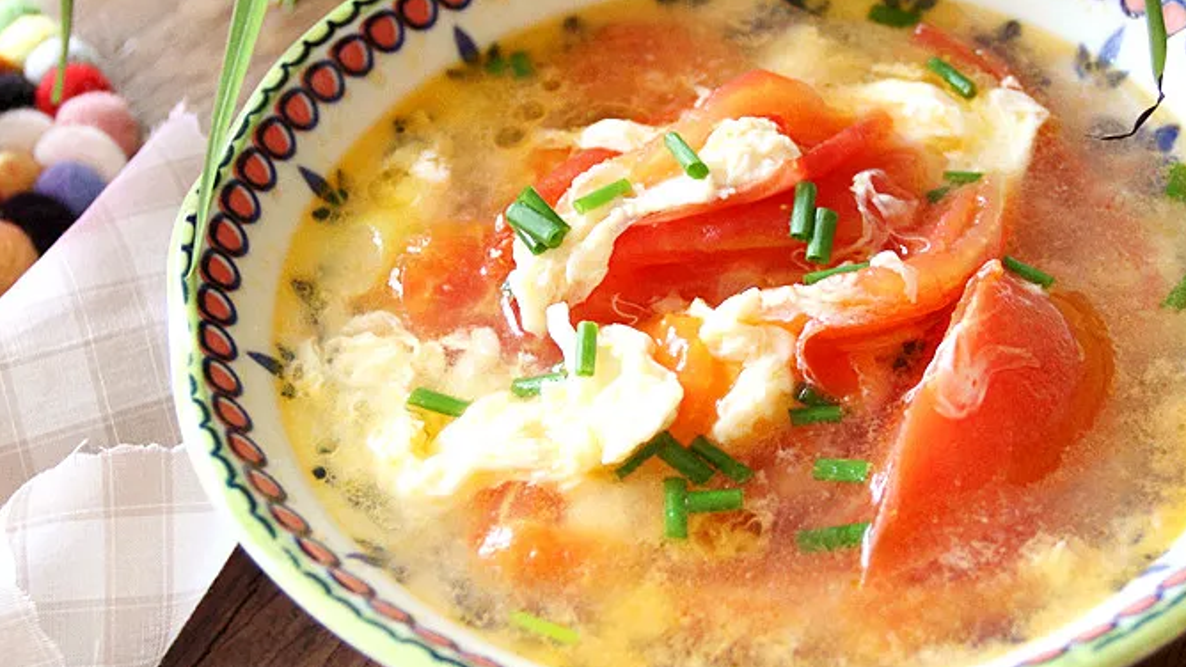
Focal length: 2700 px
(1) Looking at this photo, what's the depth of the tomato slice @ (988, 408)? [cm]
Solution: 42.4 cm.
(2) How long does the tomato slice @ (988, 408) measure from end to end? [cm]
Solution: 5.5 cm.
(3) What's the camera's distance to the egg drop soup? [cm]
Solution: 43.6 cm.
